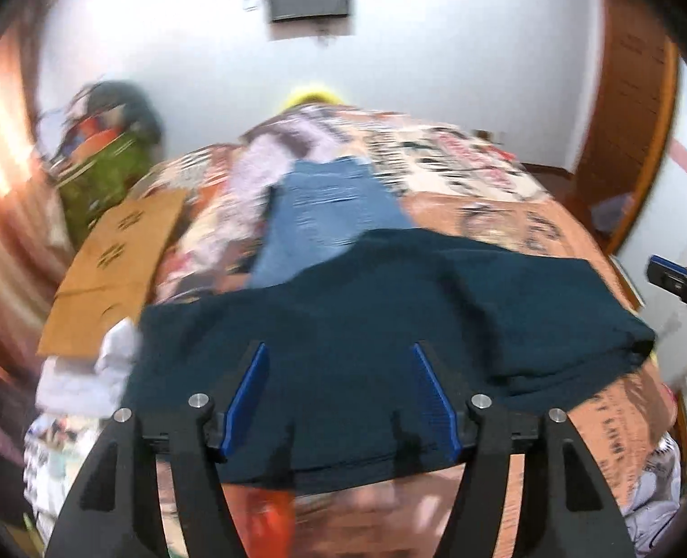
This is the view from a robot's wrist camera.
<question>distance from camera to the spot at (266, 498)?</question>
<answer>0.158 m.</answer>
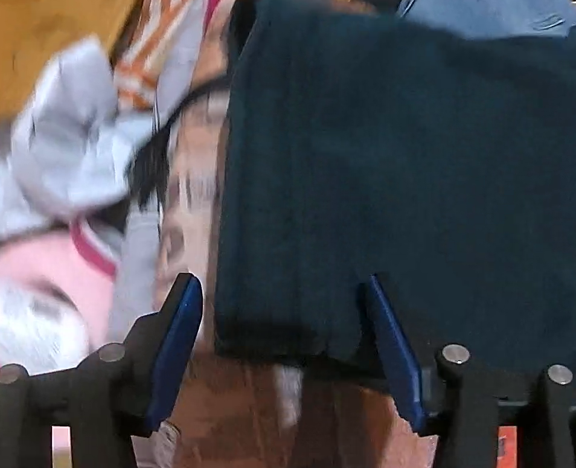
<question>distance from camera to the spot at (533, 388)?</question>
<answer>0.066 m.</answer>
